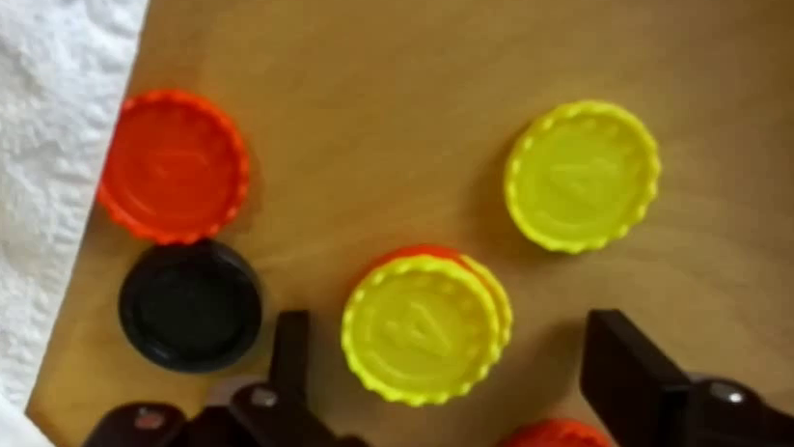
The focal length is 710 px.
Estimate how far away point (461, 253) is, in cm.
15.8
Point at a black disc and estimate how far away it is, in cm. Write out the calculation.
Position in the image: (191, 302)
Opposite edges: (120, 316), (260, 300)
Apparent span = √((260 - 120)² + (316 - 300)²) = 141 px
Actual span ≈ 3.1 cm
Depth = focal length × actual span / apparent span = 710 × 3.1 / 141 = 15.6 cm
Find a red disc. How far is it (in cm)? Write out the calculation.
Position in the image: (175, 181)
Opposite edges: (155, 242), (201, 97)
Apparent span = √((201 - 155)² + (242 - 97)²) = 152 px
Actual span ≈ 3.2 cm
Depth = focal length × actual span / apparent span = 710 × 3.2 / 152 = 14.9 cm
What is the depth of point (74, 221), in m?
0.140
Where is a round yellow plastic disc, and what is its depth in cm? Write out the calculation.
Position in the image: (582, 162)
Opposite edges: (524, 233), (638, 120)
Apparent span = √((638 - 524)² + (233 - 120)²) = 161 px
Actual span ≈ 3.1 cm
Depth = focal length × actual span / apparent span = 710 × 3.1 / 161 = 13.7 cm
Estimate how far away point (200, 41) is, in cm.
13.7
